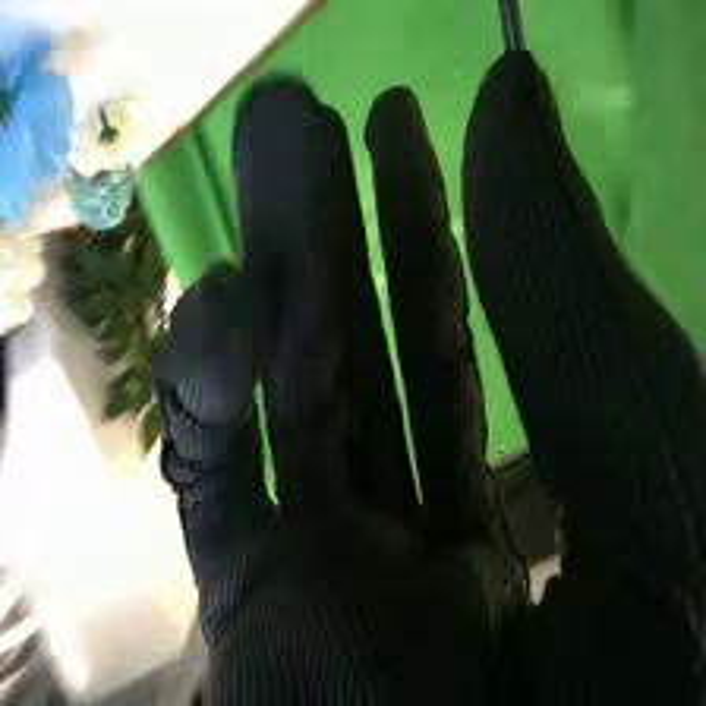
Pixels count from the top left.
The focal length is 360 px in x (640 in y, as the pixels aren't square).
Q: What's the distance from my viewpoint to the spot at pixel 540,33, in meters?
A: 1.009 meters
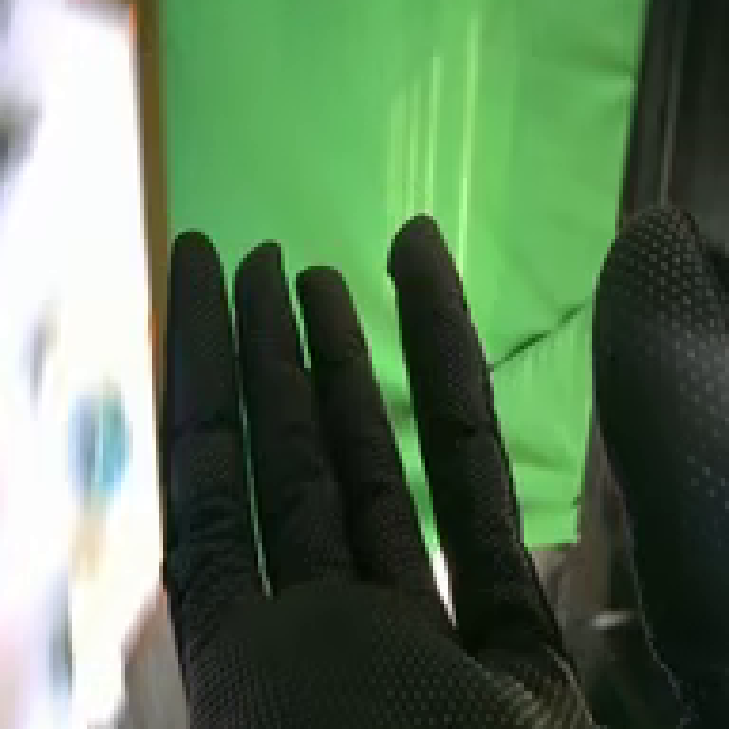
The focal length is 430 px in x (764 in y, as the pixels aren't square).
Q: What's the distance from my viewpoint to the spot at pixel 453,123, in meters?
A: 1.279 meters
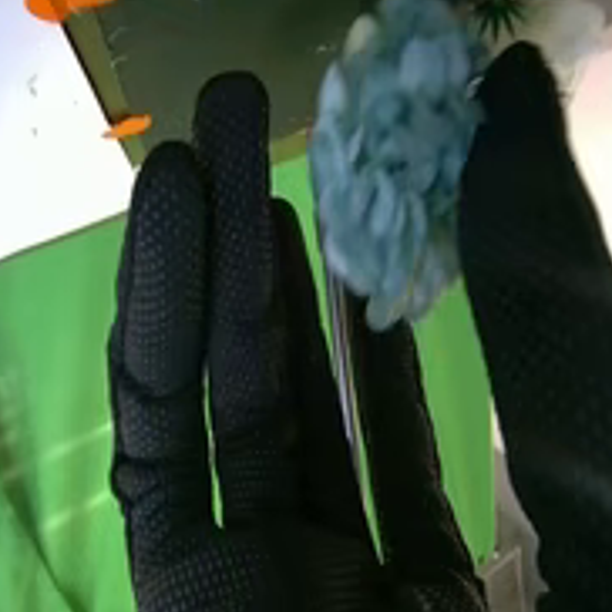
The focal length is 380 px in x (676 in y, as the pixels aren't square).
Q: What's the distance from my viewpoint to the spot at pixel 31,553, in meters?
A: 1.097 meters
